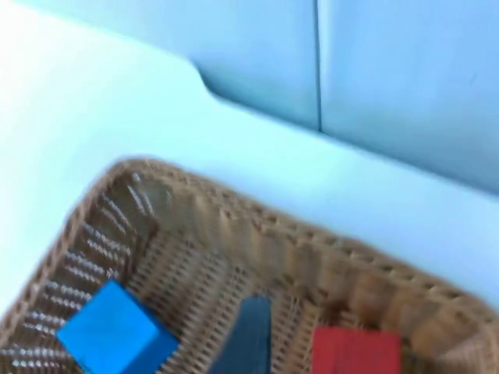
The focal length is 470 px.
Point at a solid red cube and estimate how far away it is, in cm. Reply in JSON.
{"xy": [341, 351], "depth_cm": 27.3}
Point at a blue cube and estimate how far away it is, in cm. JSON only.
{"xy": [113, 336], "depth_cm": 29.9}
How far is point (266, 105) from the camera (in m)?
0.456
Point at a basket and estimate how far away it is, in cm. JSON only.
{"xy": [192, 247], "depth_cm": 36.8}
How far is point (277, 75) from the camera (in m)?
0.406
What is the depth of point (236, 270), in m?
0.356
